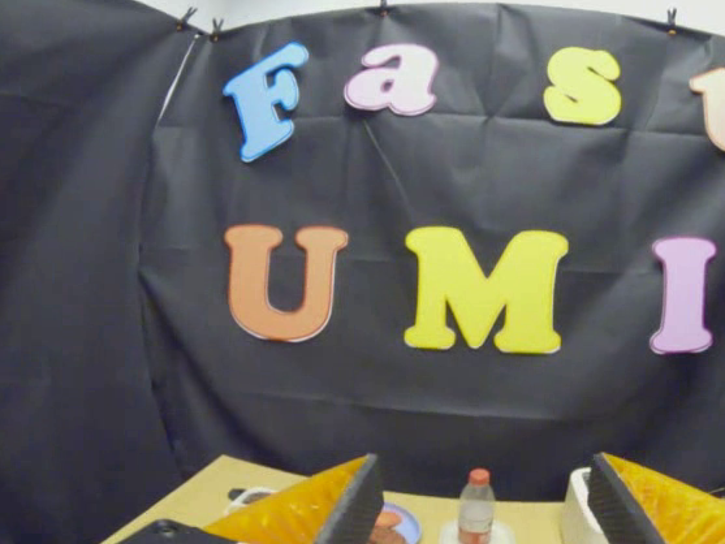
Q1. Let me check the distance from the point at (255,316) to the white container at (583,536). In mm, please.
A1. 883

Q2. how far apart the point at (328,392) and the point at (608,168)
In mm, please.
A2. 894

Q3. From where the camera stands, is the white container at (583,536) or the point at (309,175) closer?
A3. white container at (583,536)

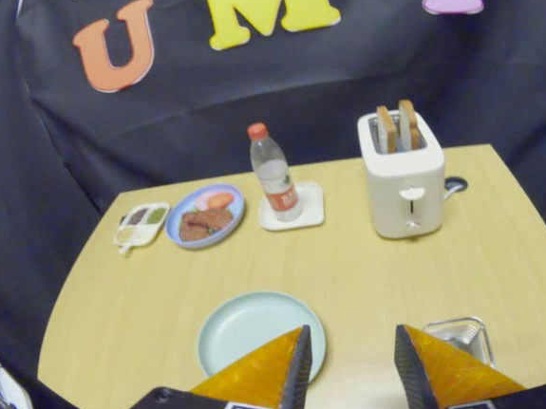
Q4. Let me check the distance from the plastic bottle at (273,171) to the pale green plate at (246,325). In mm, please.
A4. 311

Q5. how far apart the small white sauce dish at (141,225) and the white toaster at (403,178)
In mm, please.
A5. 638

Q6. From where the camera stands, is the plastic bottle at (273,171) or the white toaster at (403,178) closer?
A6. white toaster

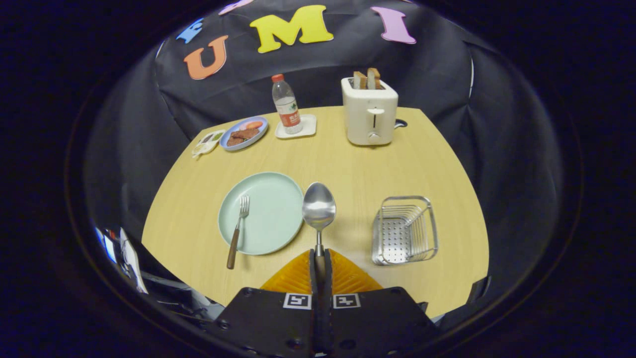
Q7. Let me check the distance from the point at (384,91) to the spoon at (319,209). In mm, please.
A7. 338

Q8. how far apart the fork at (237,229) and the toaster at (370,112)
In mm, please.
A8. 392

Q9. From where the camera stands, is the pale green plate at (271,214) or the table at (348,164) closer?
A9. pale green plate

